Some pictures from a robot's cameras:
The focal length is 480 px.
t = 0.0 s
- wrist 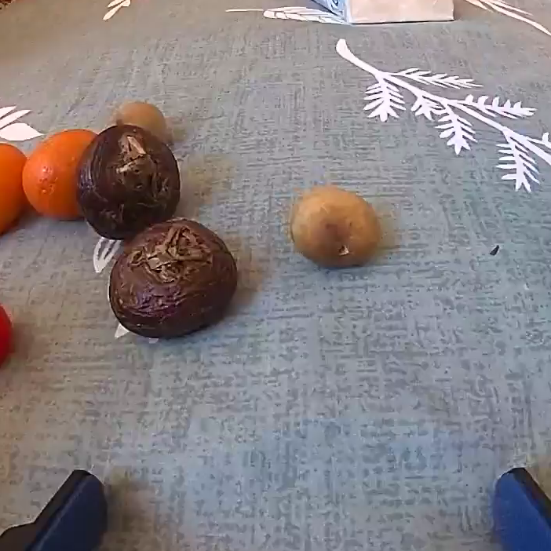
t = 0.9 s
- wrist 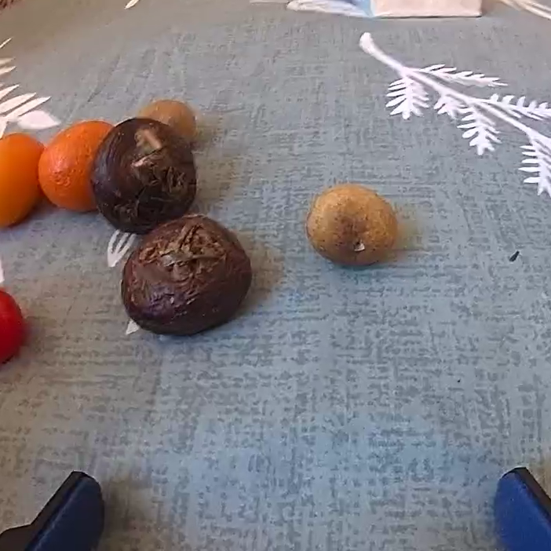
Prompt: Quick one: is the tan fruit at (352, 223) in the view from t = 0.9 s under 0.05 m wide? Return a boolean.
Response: True

